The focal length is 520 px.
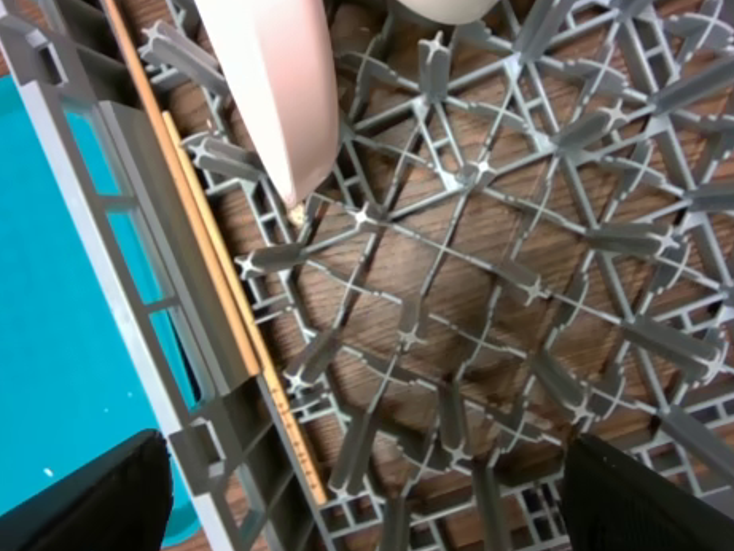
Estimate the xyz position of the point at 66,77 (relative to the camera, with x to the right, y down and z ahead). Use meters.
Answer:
(-0.138, -0.091, 0.234)

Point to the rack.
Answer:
(370, 496)

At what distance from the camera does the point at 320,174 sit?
182 millimetres

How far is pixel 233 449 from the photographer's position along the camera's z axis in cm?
25.2

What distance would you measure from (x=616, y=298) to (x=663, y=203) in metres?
0.056

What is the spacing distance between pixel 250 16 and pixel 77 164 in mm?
135

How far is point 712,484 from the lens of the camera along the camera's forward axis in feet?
0.915

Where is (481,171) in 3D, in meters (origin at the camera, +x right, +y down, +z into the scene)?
(0.061, -0.056, 0.276)

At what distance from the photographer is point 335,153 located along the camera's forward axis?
0.571 ft

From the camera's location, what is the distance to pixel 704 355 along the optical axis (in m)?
0.233

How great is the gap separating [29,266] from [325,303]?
0.645ft

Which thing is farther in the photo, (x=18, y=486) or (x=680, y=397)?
(x=18, y=486)

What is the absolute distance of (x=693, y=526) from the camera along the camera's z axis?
0.061 metres

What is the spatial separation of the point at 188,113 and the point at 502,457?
27.4 centimetres

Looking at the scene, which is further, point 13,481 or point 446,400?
point 13,481

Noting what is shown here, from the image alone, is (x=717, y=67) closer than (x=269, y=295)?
Yes

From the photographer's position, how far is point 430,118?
0.927 feet

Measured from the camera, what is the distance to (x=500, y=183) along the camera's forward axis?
28.6cm
